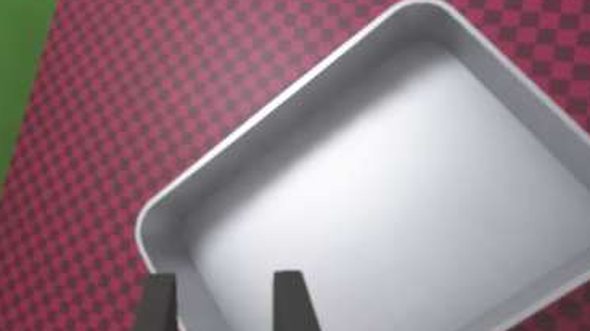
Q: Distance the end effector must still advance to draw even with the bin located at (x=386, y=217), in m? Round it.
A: 0.25
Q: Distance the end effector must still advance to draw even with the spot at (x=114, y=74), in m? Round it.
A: 0.42
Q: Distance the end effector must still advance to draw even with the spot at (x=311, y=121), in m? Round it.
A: 0.31
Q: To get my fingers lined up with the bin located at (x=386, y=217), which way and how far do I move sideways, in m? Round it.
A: 0.13 to the right
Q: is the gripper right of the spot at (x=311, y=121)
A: No.
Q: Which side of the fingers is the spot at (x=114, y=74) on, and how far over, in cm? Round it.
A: 11 to the left
